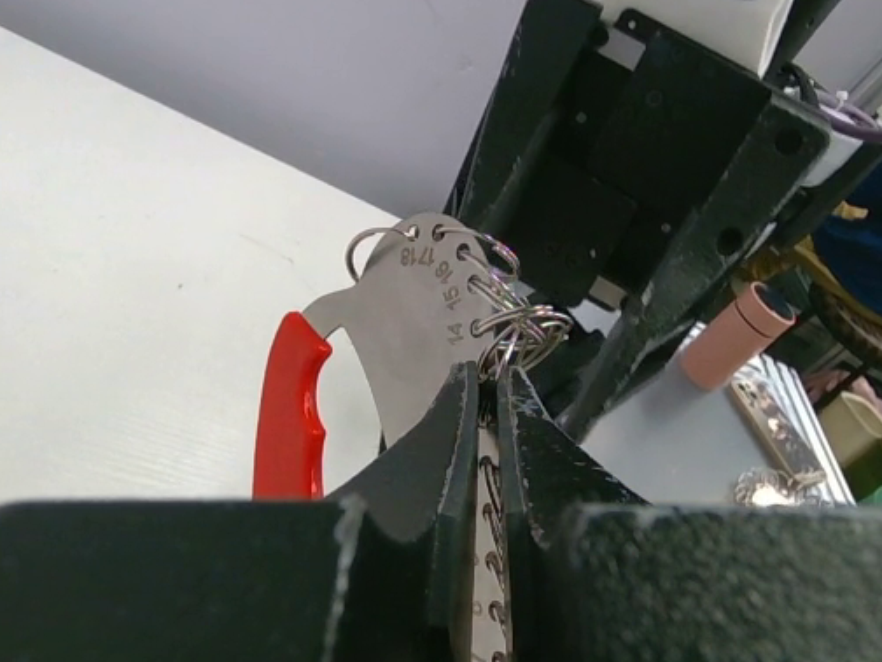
Q: With the red grip as the goal, is the required motion of the pink bottle to the left or to the right in the image?
A: Left.
Q: Does the red grip have to move farther from or closer to the camera to get to the pink bottle?
A: Farther.
Q: In this photo, would you say the red grip is down or up from the pink bottle?
A: Down.
Q: Does the pink bottle have a width smaller than 7.8 cm? (Y/N)
A: Y.
